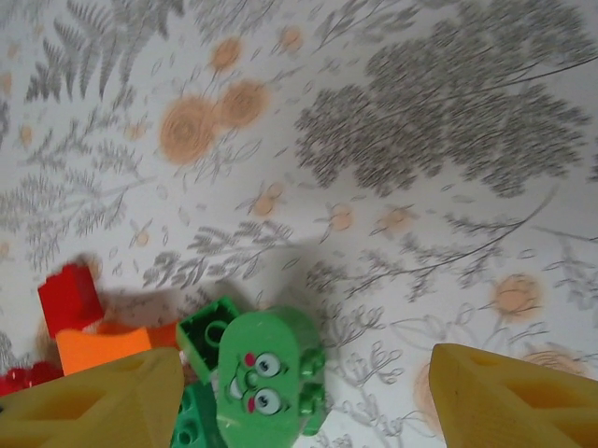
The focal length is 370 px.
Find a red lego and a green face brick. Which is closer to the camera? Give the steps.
Red lego: pixel (69, 301), depth ≈ 23.5 cm
Green face brick: pixel (273, 358), depth ≈ 15.5 cm
Depths: 15.5 < 23.5
Closer to the camera: green face brick
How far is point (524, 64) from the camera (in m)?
0.182
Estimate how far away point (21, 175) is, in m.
0.286
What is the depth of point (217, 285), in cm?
22.1
